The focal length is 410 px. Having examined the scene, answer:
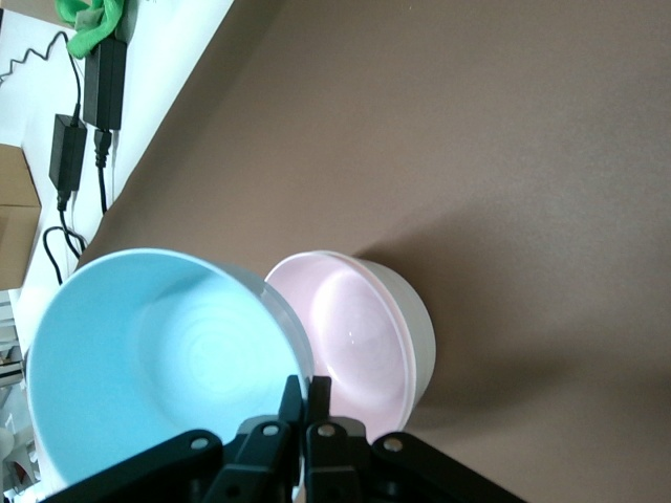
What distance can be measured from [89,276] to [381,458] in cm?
13.0

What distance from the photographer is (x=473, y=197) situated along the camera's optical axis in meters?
0.23

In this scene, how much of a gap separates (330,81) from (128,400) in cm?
23.7

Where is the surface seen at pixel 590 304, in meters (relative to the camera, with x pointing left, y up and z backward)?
(-0.122, -0.025, -0.195)

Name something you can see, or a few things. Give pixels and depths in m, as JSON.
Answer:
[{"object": "white bowl", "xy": [418, 315], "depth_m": 0.230}, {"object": "pink bowl", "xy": [362, 335], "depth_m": 0.277}]

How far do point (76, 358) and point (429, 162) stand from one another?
20.9cm

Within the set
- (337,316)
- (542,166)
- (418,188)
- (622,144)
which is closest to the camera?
(622,144)

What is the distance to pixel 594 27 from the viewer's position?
0.18 meters

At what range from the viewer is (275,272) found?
0.844 ft

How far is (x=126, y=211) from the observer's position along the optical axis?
529 mm

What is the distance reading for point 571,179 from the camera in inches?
7.72

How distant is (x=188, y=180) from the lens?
424 mm

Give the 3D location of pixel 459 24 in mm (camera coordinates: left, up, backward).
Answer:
(-68, 129, -226)

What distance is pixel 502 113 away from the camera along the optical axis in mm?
215

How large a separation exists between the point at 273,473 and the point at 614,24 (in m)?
0.23

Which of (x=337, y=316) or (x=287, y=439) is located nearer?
(x=287, y=439)

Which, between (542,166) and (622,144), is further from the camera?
(542,166)

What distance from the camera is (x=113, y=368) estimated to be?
7.38 inches
